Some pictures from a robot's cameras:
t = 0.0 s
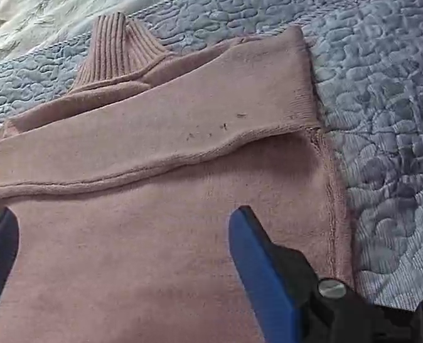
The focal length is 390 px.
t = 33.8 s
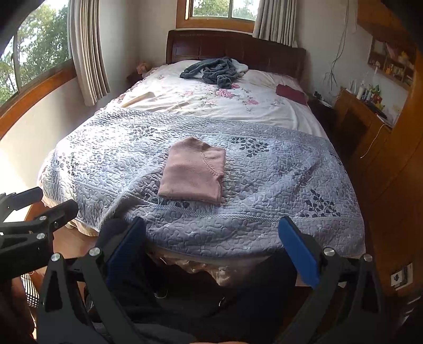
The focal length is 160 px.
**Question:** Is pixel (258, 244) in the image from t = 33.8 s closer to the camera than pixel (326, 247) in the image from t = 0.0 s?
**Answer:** No

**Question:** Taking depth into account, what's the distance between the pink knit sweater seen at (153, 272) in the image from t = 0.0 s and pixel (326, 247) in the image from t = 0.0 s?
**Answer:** 5.4 inches

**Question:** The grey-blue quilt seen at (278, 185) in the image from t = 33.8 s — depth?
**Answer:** 23.8 inches

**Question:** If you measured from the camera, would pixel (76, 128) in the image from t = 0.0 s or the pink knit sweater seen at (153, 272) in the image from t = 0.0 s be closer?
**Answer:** The pink knit sweater seen at (153, 272) in the image from t = 0.0 s

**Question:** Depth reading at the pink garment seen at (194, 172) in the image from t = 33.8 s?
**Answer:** 23.1 inches

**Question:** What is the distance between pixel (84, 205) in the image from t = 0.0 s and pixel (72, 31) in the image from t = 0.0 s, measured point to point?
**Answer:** 15.3 inches

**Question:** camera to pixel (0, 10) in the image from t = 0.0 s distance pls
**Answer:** 28.7 inches

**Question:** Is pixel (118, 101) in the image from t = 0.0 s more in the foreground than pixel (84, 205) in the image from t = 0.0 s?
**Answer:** No

